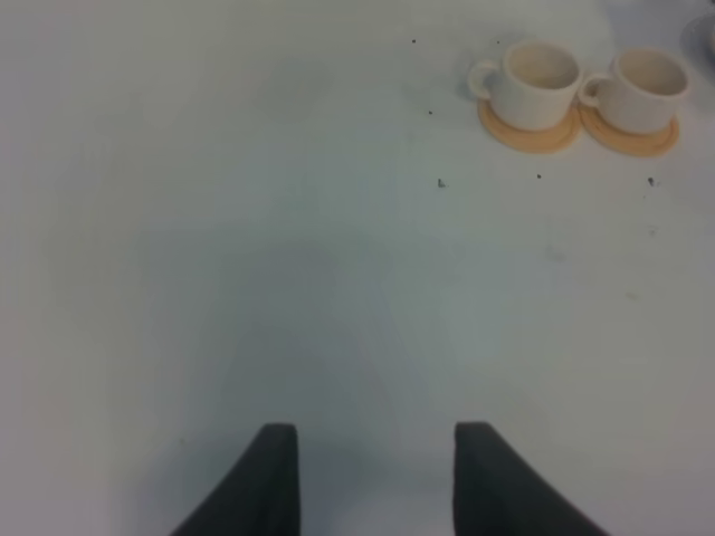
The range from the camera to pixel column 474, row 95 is 19.6 inches.
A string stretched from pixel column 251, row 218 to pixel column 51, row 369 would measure 5.4 inches.
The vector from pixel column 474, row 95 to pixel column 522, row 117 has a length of 2.2 inches.
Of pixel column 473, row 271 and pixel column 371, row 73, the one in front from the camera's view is pixel column 473, row 271.
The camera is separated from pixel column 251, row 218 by 16.0 inches.
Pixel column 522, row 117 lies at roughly 18.0 inches from the camera.
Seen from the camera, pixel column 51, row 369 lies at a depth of 13.3 inches.
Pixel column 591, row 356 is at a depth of 14.7 inches.
